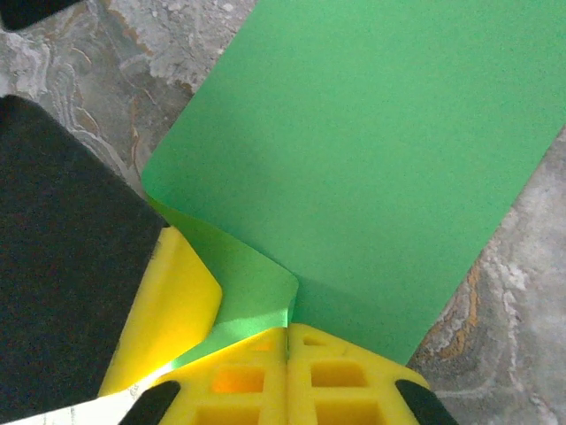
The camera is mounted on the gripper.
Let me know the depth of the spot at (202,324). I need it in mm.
95

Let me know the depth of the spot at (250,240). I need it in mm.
106

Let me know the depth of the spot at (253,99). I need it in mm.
114

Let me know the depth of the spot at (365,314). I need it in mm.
93

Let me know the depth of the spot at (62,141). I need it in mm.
61

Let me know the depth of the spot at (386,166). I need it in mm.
98

